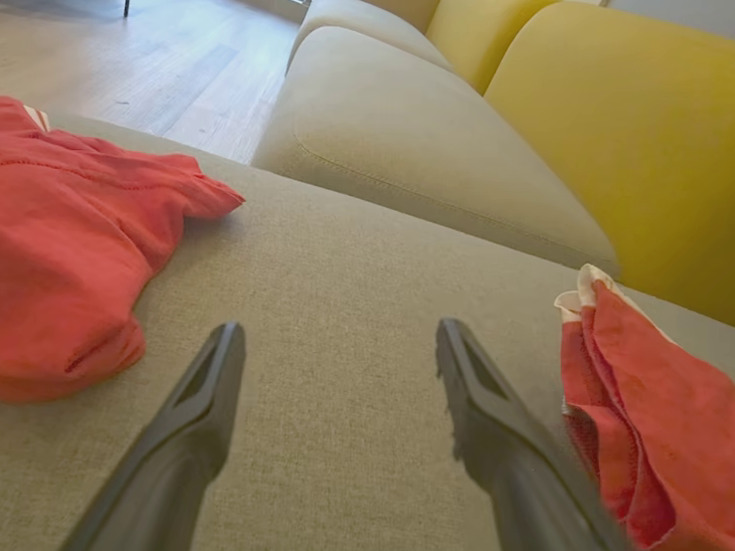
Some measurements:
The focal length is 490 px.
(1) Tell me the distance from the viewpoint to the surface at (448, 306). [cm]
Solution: 34.0
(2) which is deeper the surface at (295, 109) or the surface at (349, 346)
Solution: surface at (295, 109)
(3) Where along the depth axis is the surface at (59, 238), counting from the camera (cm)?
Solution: 18.3
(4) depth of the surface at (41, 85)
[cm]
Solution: 123.7
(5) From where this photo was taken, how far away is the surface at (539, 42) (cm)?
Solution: 138.6
